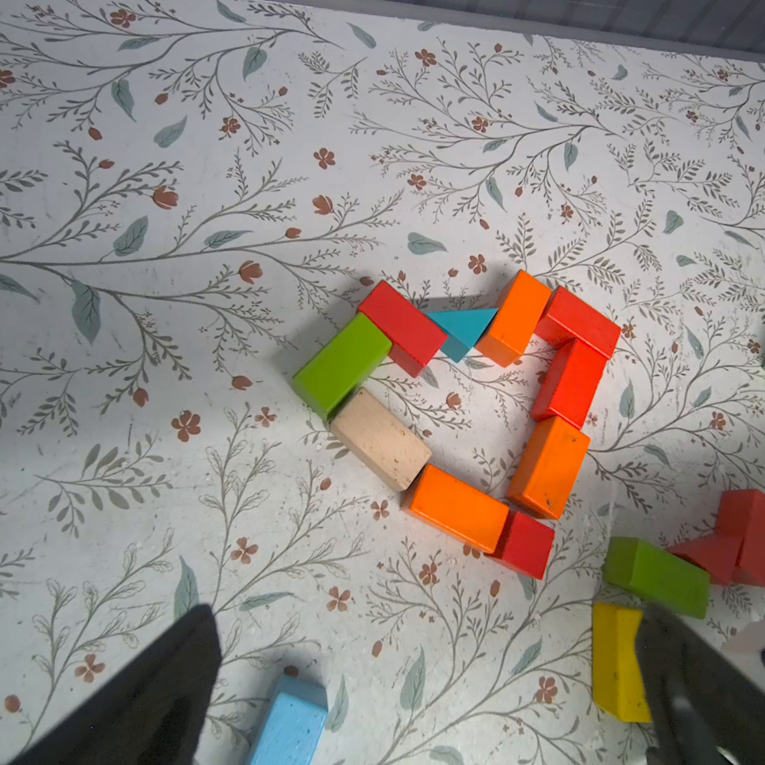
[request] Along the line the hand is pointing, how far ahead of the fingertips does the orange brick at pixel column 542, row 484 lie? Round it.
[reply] 16 centimetres
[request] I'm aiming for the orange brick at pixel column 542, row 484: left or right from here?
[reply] right
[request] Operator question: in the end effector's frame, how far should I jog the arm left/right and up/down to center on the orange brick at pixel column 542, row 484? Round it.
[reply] 8 centimetres to the right, then 10 centimetres down
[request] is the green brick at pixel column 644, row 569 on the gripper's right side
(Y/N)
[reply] Y
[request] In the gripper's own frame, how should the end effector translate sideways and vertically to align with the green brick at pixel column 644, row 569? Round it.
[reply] 15 centimetres to the right, then 14 centimetres down
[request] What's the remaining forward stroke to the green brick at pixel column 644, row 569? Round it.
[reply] 14 centimetres
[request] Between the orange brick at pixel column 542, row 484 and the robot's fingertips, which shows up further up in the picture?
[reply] the orange brick at pixel column 542, row 484
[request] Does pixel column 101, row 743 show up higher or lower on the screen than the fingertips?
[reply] lower
